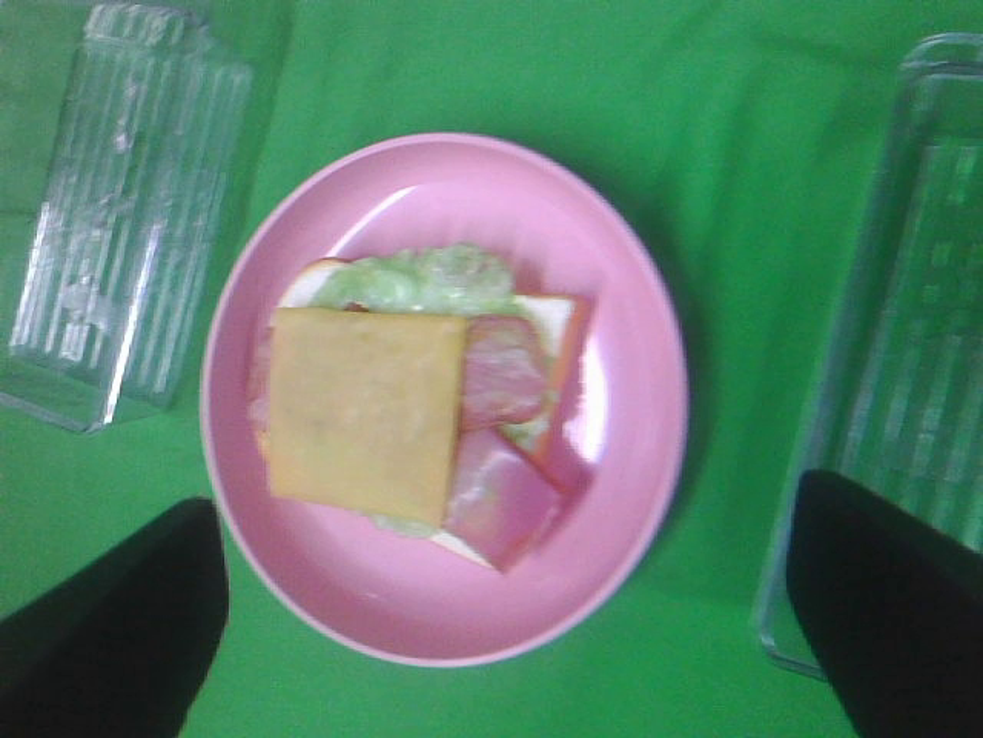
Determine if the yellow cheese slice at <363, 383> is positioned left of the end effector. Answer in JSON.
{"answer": true}

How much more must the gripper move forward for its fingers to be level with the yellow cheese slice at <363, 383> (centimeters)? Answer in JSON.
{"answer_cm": 18.0}

